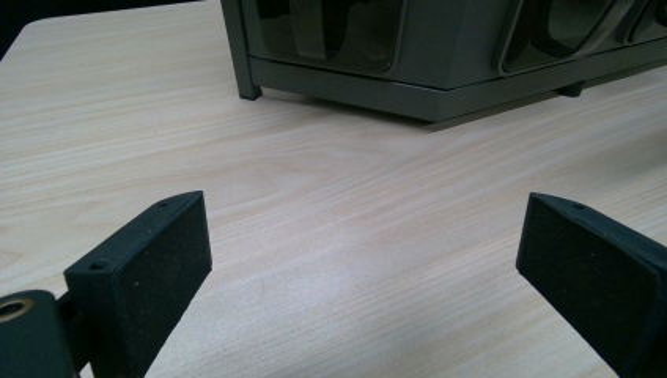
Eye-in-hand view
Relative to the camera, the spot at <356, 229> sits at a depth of 14.0 cm.
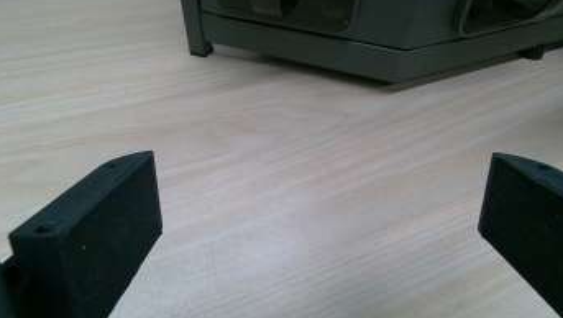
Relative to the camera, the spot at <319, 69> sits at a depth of 21.0 cm.
